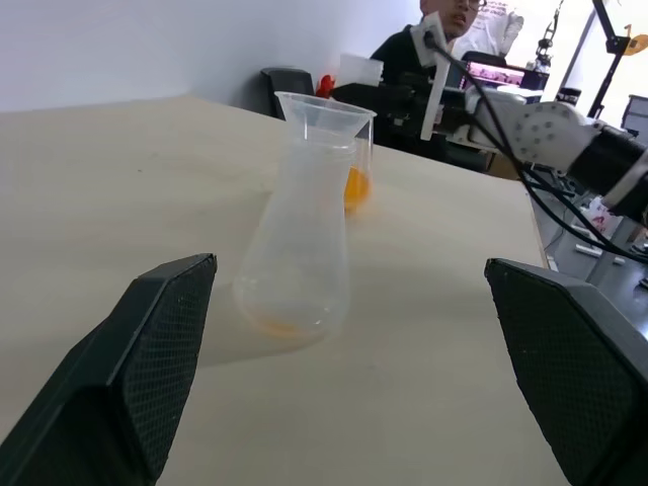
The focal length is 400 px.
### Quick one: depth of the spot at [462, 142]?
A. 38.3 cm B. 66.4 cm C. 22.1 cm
A.

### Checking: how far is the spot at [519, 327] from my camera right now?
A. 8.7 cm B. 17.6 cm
A.

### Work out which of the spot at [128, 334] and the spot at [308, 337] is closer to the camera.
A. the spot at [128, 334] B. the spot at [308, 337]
A.

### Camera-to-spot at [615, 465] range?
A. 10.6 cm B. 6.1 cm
B.

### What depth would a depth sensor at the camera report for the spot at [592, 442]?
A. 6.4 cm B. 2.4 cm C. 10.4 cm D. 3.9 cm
A.

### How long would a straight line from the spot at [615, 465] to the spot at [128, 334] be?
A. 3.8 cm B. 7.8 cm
B.

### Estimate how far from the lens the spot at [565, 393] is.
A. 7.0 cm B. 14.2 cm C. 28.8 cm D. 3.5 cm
A.

